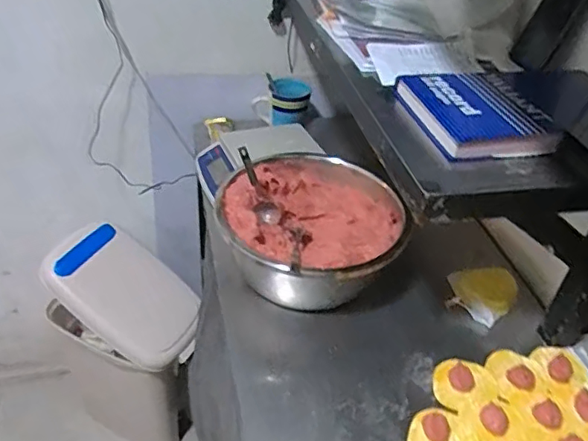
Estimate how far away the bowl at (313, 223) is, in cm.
86.4
